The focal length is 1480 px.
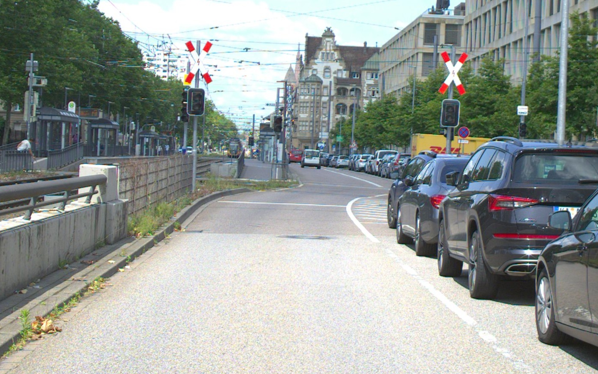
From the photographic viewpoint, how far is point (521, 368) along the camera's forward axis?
10.3 m

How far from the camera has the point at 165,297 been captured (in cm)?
1419

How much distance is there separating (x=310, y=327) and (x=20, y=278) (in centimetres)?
268

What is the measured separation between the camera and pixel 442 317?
13.3 m

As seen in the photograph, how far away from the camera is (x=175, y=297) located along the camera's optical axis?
14261mm

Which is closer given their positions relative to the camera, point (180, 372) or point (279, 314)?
point (180, 372)

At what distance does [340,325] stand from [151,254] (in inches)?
322

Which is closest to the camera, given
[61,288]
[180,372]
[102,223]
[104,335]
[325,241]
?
[180,372]

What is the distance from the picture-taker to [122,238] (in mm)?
20423

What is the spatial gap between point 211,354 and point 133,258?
7799 millimetres

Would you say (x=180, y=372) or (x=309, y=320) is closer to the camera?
(x=180, y=372)

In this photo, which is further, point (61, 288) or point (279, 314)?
point (61, 288)

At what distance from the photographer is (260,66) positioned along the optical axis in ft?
143

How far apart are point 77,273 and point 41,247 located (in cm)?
159

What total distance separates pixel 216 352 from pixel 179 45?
3312 cm

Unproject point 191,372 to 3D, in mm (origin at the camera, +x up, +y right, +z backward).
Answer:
(-1206, -708, -9702)

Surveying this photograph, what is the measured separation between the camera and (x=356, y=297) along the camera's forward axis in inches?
588

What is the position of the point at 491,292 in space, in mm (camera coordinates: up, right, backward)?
(-1031, 1893, -14537)

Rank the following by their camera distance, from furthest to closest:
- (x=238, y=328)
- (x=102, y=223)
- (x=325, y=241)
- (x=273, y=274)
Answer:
(x=325, y=241) > (x=102, y=223) > (x=273, y=274) > (x=238, y=328)

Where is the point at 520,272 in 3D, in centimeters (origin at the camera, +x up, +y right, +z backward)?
(-82, 214, -1429)

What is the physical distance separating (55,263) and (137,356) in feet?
16.0

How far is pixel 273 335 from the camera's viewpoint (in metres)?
11.8

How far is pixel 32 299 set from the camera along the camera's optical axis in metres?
12.9
